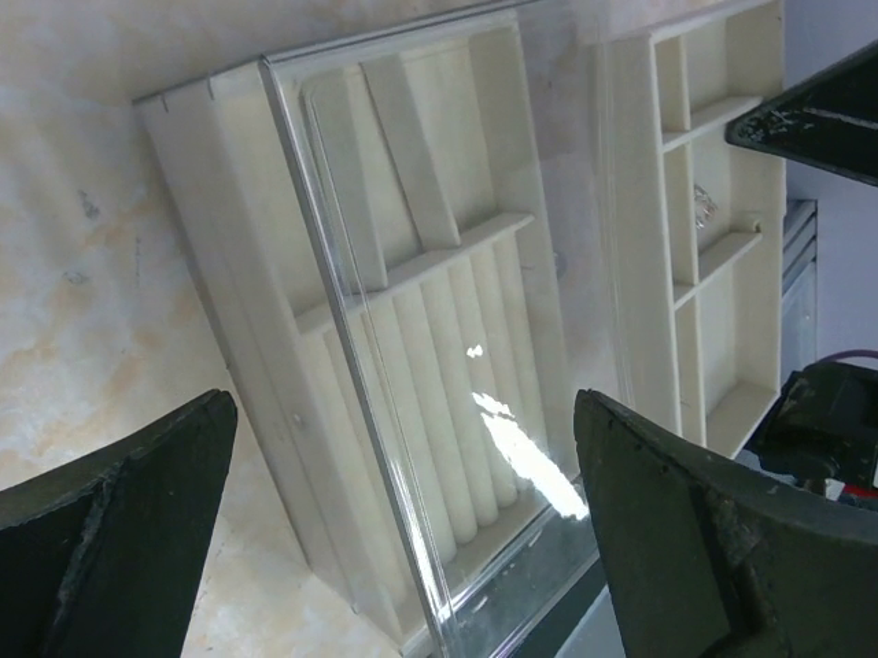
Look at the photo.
<question>Is the beige compartmented tray located at 701,65 leftward or rightward of the gripper? Return JSON.</question>
<answer>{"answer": "right"}</answer>
<question>what's the forward distance to the beige compartmented tray located at 701,65 from the fingertips along the approach axis
[millimetres] Return JSON.</question>
<answer>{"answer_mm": 201}</answer>
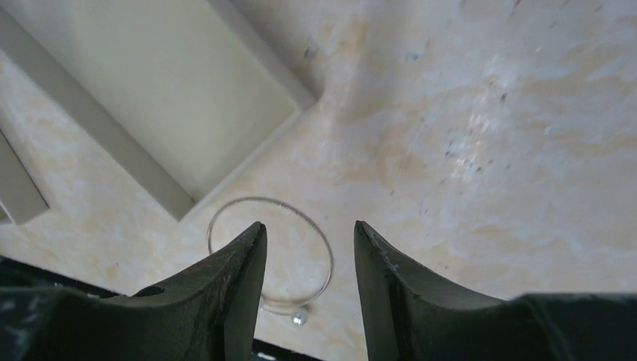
<question>Is the beige compartmented tray located at 164,65 leftward or rightward of the gripper? Return JSON.</question>
<answer>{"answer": "left"}</answer>
<question>what's the forward distance to the beige compartmented tray located at 164,65 from the fingertips along the approach axis
[millimetres] Return JSON.</question>
<answer>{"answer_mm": 116}</answer>
